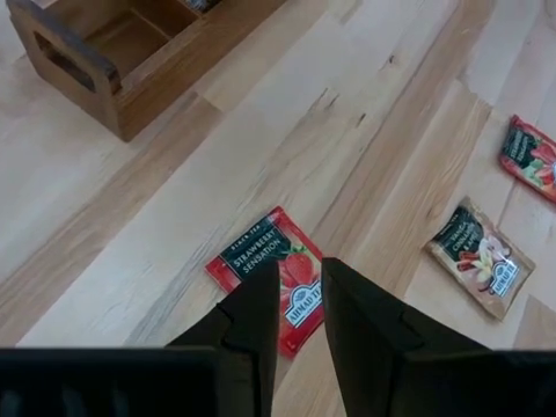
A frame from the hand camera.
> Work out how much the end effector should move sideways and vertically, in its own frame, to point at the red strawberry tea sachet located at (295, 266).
Right: 0.7 cm and down: 6.1 cm
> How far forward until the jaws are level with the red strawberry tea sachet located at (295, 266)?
12.0 cm
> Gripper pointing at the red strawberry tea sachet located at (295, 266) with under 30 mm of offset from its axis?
No
